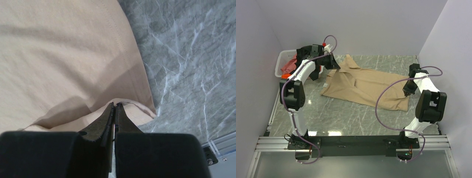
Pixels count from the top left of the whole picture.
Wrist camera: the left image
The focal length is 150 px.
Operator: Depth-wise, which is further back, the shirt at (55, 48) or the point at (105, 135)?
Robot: shirt at (55, 48)
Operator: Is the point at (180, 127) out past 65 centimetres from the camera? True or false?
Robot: false
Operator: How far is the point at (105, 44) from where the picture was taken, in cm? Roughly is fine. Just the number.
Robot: 17
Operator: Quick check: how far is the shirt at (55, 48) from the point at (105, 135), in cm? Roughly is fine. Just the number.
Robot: 14
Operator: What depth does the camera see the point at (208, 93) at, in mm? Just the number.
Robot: 227
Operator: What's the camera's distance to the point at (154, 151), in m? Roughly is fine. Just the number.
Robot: 0.03
